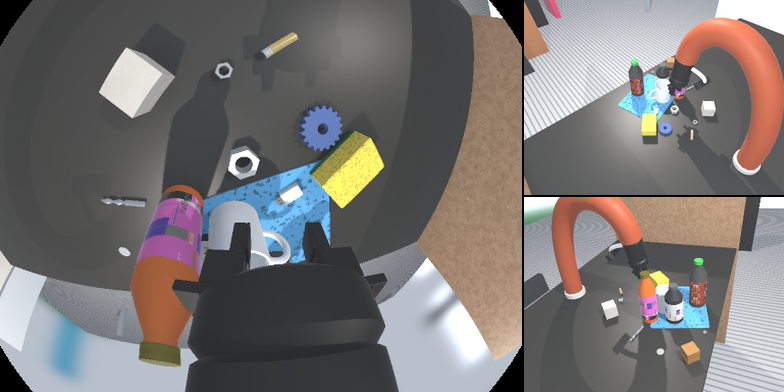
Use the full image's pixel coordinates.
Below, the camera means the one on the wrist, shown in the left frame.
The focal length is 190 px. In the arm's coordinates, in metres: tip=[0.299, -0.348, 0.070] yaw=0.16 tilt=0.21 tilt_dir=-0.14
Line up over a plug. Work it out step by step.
Plug: pixel (289, 194)
Spot straight below the gripper: (248, 159)
Error right in the image ≈ 0.051 m
Error up in the image ≈ -0.049 m
Image right, in the arm's axes = (cos(yaw), sin(yaw)) = (cos(0.16), sin(0.16)) = (0.987, 0.159)
Image up, in the arm's axes = (-sin(yaw), cos(yaw)) = (-0.159, 0.987)
Move = error right · image right + error up · image up = 0.051 · (0.987, 0.159) + (-0.049) · (-0.159, 0.987) = (0.058, -0.040) m
Goal = tip + move = (0.299, -0.348) + (0.058, -0.040) = (0.357, -0.388) m
Distance to move = √(0.058² + (-0.040)²) = 0.070 m
Lined up to begin with (within 0.02 m)? 0.070 ≥ 0.02, so no
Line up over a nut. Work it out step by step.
Nut: pixel (247, 168)
Spot straight below the gripper: (248, 159)
Error right in the image ≈ -0.003 m
Error up in the image ≈ -0.008 m
Image right, in the arm's axes = (cos(yaw), sin(yaw)) = (cos(0.16), sin(0.16)) = (0.987, 0.159)
Image up, in the arm's axes = (-sin(yaw), cos(yaw)) = (-0.159, 0.987)
Move = error right · image right + error up · image up = -0.003 · (0.987, 0.159) + (-0.008) · (-0.159, 0.987) = (-0.002, -0.008) m
Goal = tip + move = (0.299, -0.348) + (-0.002, -0.008) = (0.297, -0.356) m
Distance to move = √((-0.002)² + (-0.008)²) = 0.008 m
Lined up to begin with (within 0.02 m)? 0.008 < 0.02, so yes
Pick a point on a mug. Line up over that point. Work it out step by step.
Mug: pixel (244, 213)
Spot straight below the gripper: (248, 159)
Error right in the image ≈ -0.012 m
Error up in the image ≈ -0.058 m
Image right, in the arm's axes = (cos(yaw), sin(yaw)) = (cos(0.16), sin(0.16)) = (0.987, 0.159)
Image up, in the arm's axes = (-sin(yaw), cos(yaw)) = (-0.159, 0.987)
Move = error right · image right + error up · image up = -0.012 · (0.987, 0.159) + (-0.058) · (-0.159, 0.987) = (-0.003, -0.059) m
Goal = tip + move = (0.299, -0.348) + (-0.003, -0.059) = (0.296, -0.407) m
Distance to move = √((-0.003)² + (-0.059)²) = 0.059 m
Lined up to begin with (within 0.02 m)? 0.059 ≥ 0.02, so no
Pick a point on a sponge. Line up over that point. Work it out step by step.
Sponge: pixel (348, 167)
Spot straight below the gripper: (248, 159)
Error right in the image ≈ 0.112 m
Error up in the image ≈ 0.000 m
Image right, in the arm's axes = (cos(yaw), sin(yaw)) = (cos(0.16), sin(0.16)) = (0.987, 0.159)
Image up, in the arm's axes = (-sin(yaw), cos(yaw)) = (-0.159, 0.987)
Move = error right · image right + error up · image up = 0.112 · (0.987, 0.159) + 0.000 · (-0.159, 0.987) = (0.111, 0.018) m
Goal = tip + move = (0.299, -0.348) + (0.111, 0.018) = (0.410, -0.330) m
Distance to move = √(0.111² + 0.018²) = 0.112 m
Lined up to begin with (within 0.02 m)? 0.112 ≥ 0.02, so no
